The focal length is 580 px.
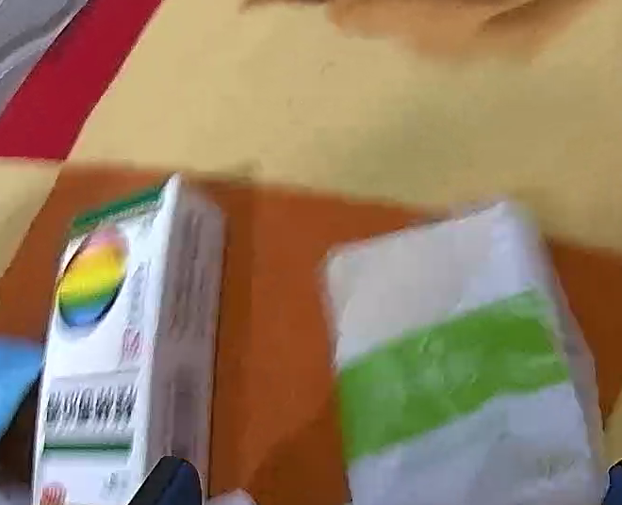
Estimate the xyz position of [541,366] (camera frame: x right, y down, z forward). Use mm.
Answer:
(47, 23, 111)

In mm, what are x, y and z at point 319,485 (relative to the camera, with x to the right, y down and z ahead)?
(1, 59, 141)

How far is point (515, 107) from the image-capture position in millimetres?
160

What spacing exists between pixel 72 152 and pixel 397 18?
16.6 centimetres

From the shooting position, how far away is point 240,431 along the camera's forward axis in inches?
6.21

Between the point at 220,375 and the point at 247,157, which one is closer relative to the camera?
the point at 220,375

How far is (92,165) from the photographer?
25.1cm

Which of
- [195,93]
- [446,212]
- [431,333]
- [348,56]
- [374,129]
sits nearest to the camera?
[431,333]

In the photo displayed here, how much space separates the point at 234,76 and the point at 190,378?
126 mm

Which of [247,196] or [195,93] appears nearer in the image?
[247,196]

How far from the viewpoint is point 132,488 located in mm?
133

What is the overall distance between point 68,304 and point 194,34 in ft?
0.474

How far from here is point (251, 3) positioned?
246 mm

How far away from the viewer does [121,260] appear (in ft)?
0.556

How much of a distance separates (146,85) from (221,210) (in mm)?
101

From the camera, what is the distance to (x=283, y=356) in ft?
0.530

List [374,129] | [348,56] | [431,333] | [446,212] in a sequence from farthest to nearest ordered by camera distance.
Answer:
[348,56] > [374,129] > [446,212] > [431,333]

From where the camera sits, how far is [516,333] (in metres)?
0.116

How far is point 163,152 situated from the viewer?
0.747ft

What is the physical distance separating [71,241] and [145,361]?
0.214 feet

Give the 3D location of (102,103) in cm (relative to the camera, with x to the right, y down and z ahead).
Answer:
(-10.5, -7.5, 27.2)

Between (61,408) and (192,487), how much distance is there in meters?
0.072

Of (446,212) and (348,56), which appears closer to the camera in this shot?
(446,212)
